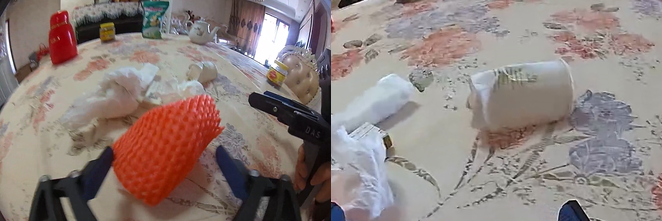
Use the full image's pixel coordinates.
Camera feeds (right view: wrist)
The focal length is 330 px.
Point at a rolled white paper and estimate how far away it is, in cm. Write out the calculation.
Pixel: (525, 93)
Opposite edges: (515, 64), (527, 127)
Size in pixels = sqrt((527 - 515)^2 + (127 - 64)^2) = 64 px
Actual size: about 5.2 cm
Distance = focal length * actual size / size in pixels = 330 * 5.2 / 64 = 26.8 cm
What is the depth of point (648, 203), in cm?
17.9
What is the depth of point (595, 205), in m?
0.190
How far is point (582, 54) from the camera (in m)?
0.361
